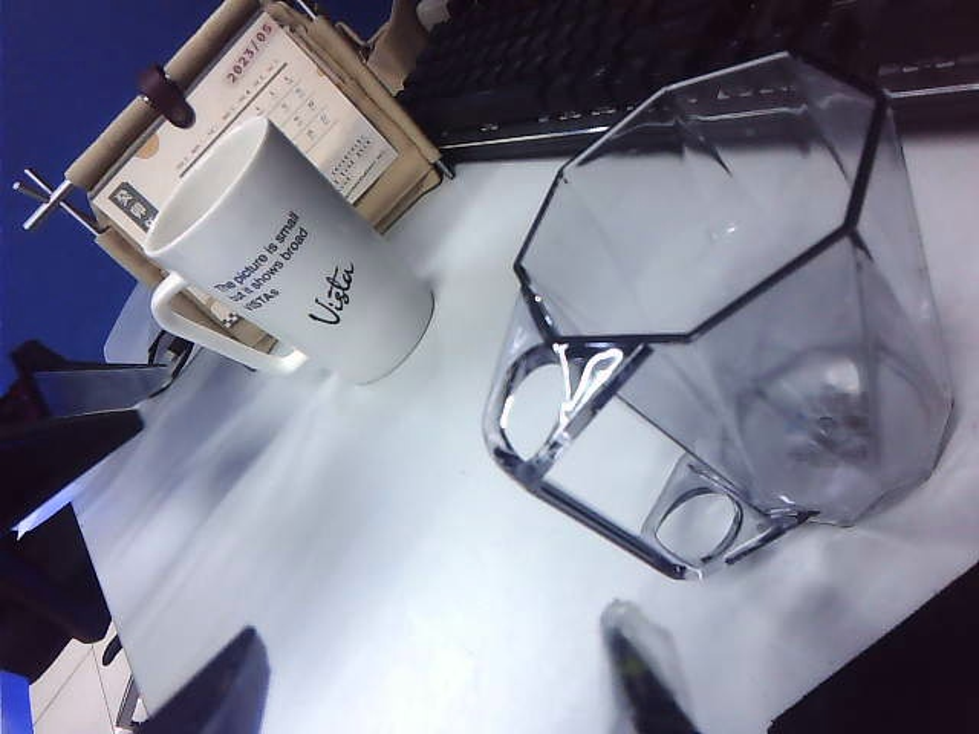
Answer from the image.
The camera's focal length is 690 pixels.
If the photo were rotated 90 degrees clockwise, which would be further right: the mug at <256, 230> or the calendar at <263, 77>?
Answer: the calendar
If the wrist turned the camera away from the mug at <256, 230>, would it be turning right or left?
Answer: right
